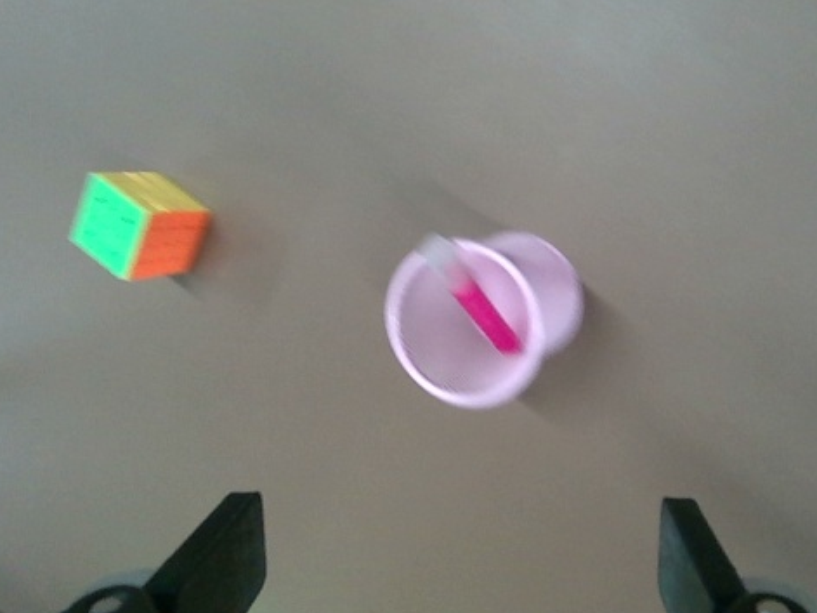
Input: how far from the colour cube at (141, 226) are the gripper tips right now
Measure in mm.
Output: About 417mm
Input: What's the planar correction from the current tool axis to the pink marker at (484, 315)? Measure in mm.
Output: Left 2mm, up 23mm
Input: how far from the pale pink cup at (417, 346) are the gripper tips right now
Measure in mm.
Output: About 232mm
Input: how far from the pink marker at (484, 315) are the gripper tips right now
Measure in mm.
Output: About 237mm
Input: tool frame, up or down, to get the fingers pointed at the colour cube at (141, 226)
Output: Up
